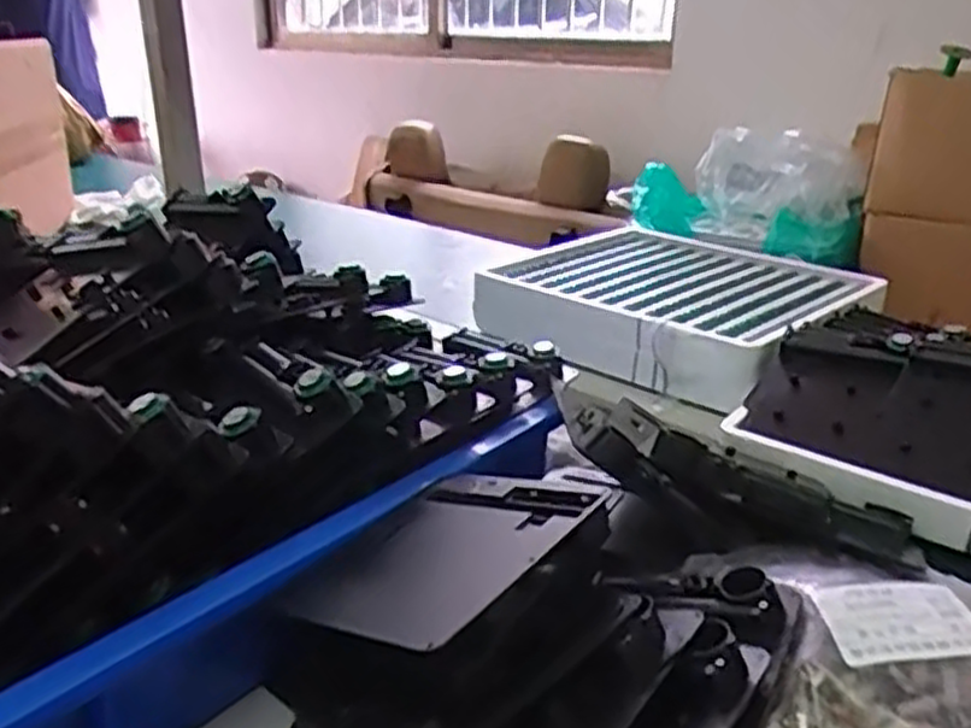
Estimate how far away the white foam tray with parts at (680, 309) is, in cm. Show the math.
Endpoints: (475, 320), (886, 281)
Real size ≈ 42.4 cm
Size in the image = sqrt((886 - 475)^2 + (320 - 281)^2) = 413 px
Focal length ≈ 880 px
Distance = focal length * real size / size in the image = 880 * 42.4 / 413 = 90.3 cm
